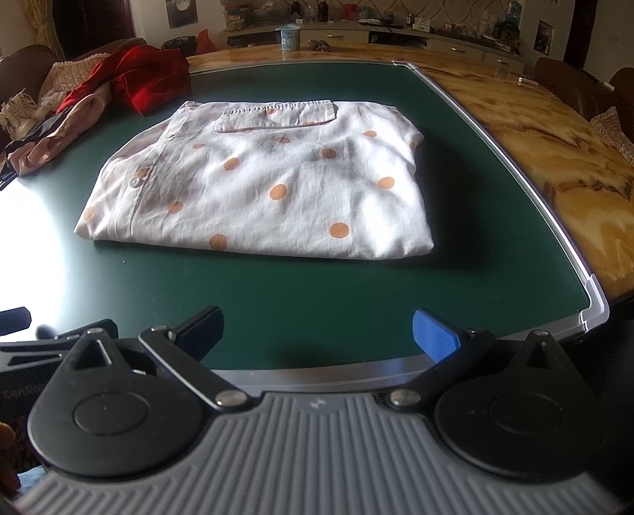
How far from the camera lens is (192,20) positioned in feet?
5.264

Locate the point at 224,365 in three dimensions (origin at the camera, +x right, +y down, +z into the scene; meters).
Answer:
(-0.053, 0.068, 0.154)

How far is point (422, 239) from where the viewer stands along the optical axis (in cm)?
18.3

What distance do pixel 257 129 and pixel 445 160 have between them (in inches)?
7.87

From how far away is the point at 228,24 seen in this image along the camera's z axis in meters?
1.559

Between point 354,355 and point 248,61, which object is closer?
point 354,355

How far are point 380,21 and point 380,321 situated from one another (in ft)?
7.183

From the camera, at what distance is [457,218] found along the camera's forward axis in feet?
0.752

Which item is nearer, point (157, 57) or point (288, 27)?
point (157, 57)

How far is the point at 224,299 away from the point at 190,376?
11.9cm

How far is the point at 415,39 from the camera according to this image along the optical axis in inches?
65.02

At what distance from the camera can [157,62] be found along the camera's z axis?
1.324 ft

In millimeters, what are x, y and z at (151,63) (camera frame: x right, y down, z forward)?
(-300, -331, 401)

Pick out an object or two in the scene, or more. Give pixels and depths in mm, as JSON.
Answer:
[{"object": "folded spotted shirt", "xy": [277, 186], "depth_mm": 219}]

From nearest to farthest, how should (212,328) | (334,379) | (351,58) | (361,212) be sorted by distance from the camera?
(212,328) < (334,379) < (361,212) < (351,58)

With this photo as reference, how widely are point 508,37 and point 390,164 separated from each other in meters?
2.706

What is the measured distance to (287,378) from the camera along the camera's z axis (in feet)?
0.489

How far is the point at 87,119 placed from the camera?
38.0 cm
